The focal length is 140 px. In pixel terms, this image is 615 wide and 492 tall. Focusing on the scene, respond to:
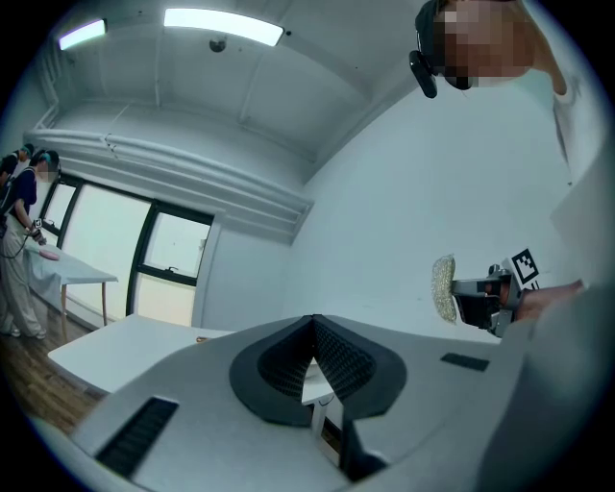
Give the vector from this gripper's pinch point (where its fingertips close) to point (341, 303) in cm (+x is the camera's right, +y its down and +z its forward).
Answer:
(22.0, 34.3, 82.7)

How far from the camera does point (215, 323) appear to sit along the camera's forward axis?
53.26 inches

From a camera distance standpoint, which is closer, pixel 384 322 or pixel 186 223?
pixel 384 322

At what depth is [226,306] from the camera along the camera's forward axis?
1459 millimetres

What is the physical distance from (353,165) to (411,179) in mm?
664

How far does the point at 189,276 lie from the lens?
1.51 meters

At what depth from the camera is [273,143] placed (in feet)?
6.58

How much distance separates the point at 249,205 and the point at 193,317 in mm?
1499

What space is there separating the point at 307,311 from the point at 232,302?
901mm

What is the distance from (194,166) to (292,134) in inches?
63.91

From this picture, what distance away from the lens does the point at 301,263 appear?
1.62 m

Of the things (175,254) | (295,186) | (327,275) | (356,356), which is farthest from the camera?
(295,186)

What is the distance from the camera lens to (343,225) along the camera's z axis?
113.9 cm

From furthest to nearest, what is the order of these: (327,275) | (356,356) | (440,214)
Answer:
(327,275)
(440,214)
(356,356)

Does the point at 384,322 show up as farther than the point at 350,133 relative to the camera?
No

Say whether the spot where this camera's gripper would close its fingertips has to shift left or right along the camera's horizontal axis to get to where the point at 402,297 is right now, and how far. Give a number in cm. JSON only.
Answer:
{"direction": "right", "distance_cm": 44.0}

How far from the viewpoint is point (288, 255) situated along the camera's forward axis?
6.528ft

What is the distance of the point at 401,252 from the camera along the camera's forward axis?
667 mm

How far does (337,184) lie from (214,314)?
1922mm

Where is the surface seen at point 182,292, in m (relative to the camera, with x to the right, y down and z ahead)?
(-1.572, 0.594, 1.428)

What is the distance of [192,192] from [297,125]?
180.9cm

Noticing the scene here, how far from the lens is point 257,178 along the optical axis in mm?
1349

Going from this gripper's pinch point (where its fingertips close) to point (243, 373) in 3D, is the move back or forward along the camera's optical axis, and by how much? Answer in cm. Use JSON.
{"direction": "back", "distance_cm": 6.7}

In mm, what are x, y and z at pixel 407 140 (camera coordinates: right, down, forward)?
(653, -685, 716)

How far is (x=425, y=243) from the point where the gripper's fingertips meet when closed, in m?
0.70

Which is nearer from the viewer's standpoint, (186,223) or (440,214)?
(440,214)

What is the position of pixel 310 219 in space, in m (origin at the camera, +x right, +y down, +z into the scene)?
(0.032, -0.303, 1.693)
